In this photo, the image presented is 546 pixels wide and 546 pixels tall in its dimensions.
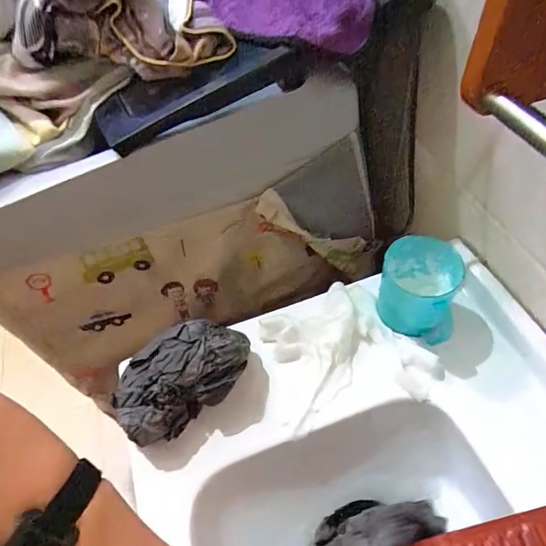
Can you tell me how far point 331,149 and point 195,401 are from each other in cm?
34.0

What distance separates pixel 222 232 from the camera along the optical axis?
0.54 meters

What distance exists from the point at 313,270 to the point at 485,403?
0.934ft

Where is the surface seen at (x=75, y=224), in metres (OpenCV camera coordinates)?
(-0.225, -0.056, 0.476)

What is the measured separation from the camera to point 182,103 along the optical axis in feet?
1.40

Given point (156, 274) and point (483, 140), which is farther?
point (156, 274)

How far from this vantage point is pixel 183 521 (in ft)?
1.31

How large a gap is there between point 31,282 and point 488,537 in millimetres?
540

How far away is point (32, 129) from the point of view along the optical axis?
479 millimetres

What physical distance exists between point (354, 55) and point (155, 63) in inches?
8.56

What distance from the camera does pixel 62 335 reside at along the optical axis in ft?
1.92

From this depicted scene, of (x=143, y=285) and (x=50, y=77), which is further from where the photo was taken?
(x=143, y=285)

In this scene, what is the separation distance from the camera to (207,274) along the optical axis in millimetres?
590

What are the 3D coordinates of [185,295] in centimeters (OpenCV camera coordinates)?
(-12.5, 3.2, 60.0)

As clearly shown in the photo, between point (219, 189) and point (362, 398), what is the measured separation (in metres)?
0.29

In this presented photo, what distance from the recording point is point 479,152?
0.47 metres

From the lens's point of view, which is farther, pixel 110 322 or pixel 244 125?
pixel 110 322

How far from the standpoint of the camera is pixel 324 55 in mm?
439

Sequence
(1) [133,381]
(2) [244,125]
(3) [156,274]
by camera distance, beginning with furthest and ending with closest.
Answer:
(3) [156,274], (2) [244,125], (1) [133,381]

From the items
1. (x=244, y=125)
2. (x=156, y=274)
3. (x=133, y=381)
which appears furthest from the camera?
(x=156, y=274)

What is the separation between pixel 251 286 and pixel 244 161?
202mm

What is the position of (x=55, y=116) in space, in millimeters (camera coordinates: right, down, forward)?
(-248, -179, 478)

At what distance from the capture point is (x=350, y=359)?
476mm
